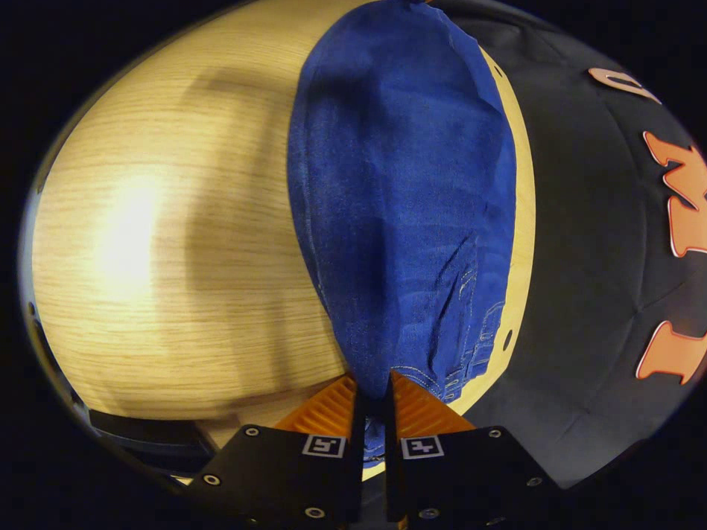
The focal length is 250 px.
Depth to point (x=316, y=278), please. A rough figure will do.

roughly 104 mm

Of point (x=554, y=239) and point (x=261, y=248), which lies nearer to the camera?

point (x=261, y=248)

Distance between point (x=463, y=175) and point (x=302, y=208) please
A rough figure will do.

roughly 112 mm

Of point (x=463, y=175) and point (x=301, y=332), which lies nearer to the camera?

point (x=301, y=332)

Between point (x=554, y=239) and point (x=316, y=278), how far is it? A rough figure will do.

roughly 546 mm

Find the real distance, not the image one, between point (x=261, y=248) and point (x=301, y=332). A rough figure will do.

roughly 47 mm

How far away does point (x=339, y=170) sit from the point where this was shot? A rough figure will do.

roughly 92 mm

